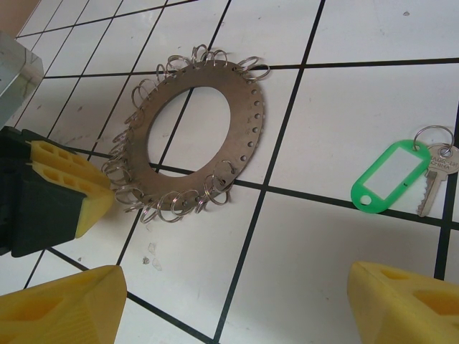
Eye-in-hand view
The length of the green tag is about 4.9 centimeters.
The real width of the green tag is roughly 2.3 centimeters.
